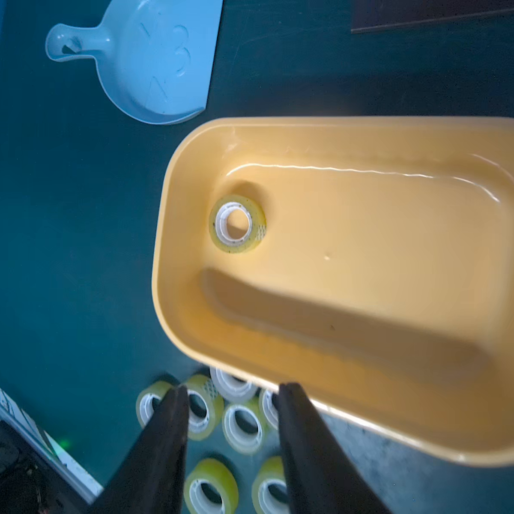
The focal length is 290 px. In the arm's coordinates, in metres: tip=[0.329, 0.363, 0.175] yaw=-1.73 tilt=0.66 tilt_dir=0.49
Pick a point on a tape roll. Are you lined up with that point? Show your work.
Tape roll: at (231, 204)
Going straight down, the gripper lands at: (306, 326)
Offset right in the picture ~ -0.054 m
Offset up in the picture ~ 0.092 m
Picture right, in the arm's axes = (cos(yaw), sin(yaw)) = (cos(-1.73), sin(-1.73)) = (-0.159, -0.987)
Picture up, in the arm's axes = (-sin(yaw), cos(yaw)) = (0.987, -0.159)
Move = offset right * picture right + offset up * picture up = -0.054 * (-0.159, -0.987) + 0.092 * (0.987, -0.159) = (0.099, 0.039) m
New position = tip + move = (0.329, 0.363) + (0.099, 0.039) = (0.428, 0.402) m
Distance to move = sqrt(0.099**2 + 0.039**2) = 0.106 m
Lined up (within 0.02 m)? 0.106 >= 0.02, so no
